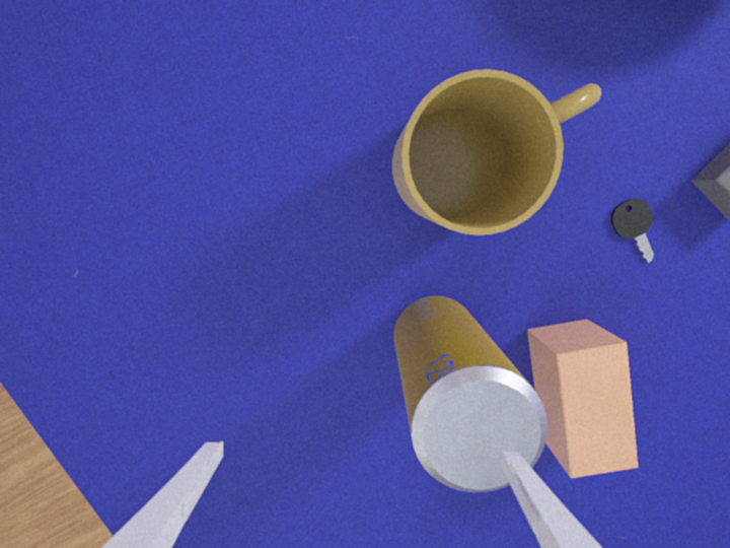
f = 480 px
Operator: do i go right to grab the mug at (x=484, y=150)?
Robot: yep
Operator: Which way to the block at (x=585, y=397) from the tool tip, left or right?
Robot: right
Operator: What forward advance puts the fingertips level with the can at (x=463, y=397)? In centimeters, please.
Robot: 4.9 centimeters
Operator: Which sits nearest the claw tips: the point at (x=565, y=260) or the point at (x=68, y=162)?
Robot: the point at (x=565, y=260)
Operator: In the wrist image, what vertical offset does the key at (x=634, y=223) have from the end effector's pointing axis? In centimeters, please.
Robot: 5.4 centimeters up
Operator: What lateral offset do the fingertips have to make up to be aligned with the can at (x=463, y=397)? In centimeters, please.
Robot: 3.8 centimeters to the right
